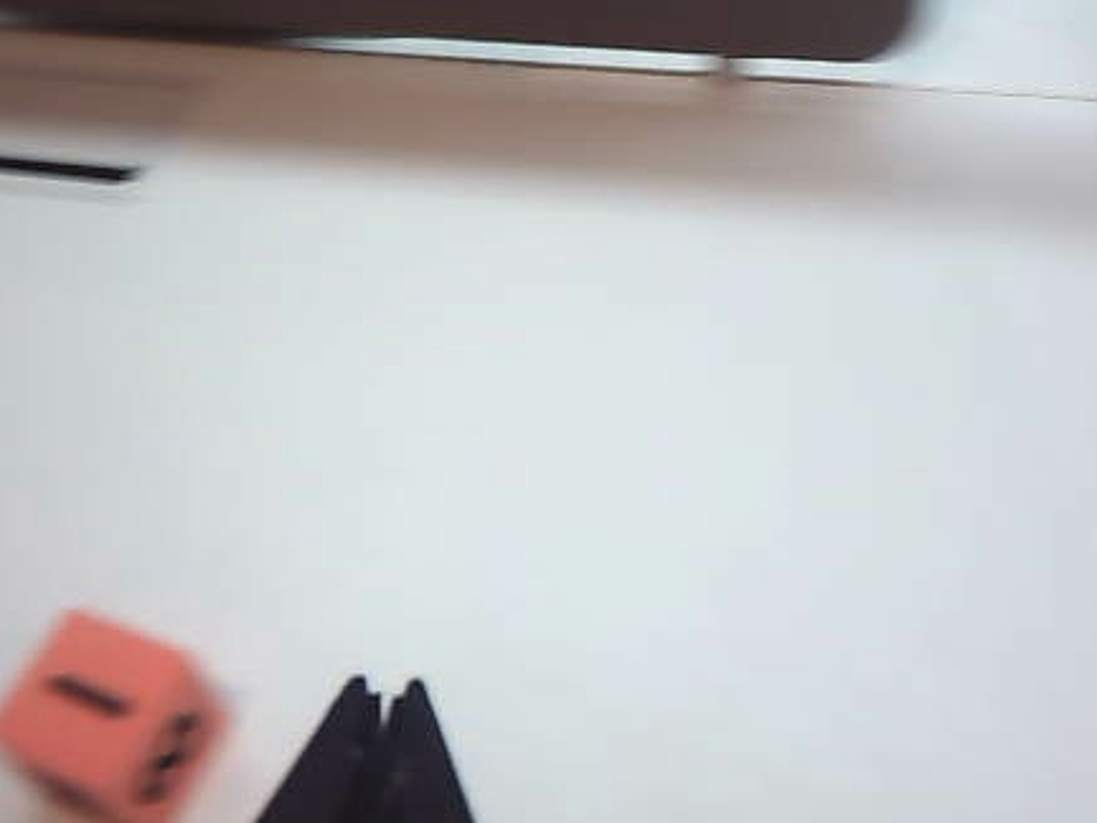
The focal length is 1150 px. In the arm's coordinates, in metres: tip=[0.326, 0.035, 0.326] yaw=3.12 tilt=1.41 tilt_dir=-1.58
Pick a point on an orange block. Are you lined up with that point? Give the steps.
Orange block: at (105, 722)
Going straight down, the gripper lands: below the picture
Gap right in the picture ≈ -0.134 m
Gap up in the picture ≈ 0.136 m
Picture right, in the arm's axes = (cos(yaw), sin(yaw)) = (cos(3.12), sin(3.12)) = (-1.000, 0.022)
Picture up, in the arm's axes = (-sin(yaw), cos(yaw)) = (-0.022, -1.000)
Move = gap right · picture right + gap up · picture up = -0.134 · (-1.000, 0.022) + 0.136 · (-0.022, -1.000) = (0.131, -0.139) m
New position = tip + move = (0.326, 0.035) + (0.131, -0.139) = (0.457, -0.104) m
Length of the move = √(0.131² + (-0.139)²) = 0.191 m
Lined up (within 0.02 m)? 0.191 ≥ 0.02, so no
